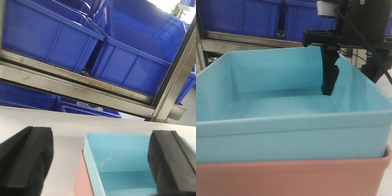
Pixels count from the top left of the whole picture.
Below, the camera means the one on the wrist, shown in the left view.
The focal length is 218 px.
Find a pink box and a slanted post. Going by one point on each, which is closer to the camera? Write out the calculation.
Pink box: pixel (82, 190), depth ≈ 41.8 cm
Slanted post: pixel (183, 66), depth ≈ 74.9 cm
Compare the depths: 41.8 < 74.9
Answer: pink box
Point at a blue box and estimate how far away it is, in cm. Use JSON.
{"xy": [130, 177], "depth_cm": 52.3}
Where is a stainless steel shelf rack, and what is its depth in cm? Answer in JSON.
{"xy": [72, 84], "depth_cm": 76.1}
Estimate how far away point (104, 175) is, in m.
0.501
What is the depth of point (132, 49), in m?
0.797
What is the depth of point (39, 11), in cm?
65.7
